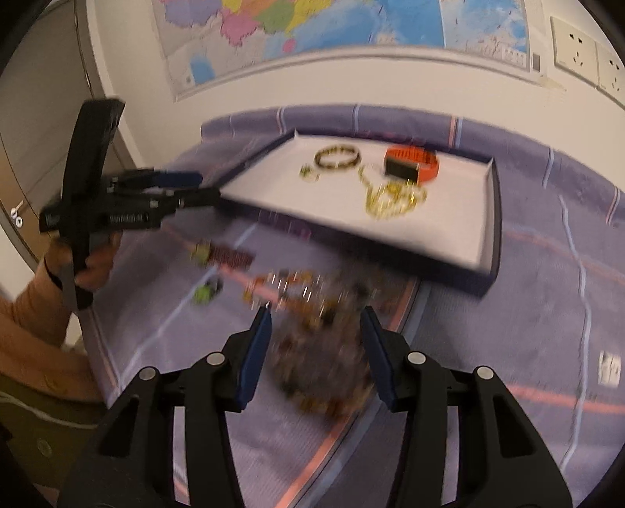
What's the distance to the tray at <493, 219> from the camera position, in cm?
~16.6 cm

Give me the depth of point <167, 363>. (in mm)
~147 mm

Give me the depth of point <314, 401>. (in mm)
~118 mm

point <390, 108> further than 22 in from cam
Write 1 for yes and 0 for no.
0

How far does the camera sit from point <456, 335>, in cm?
~12.9 cm

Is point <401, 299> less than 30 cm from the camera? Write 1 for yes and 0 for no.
1

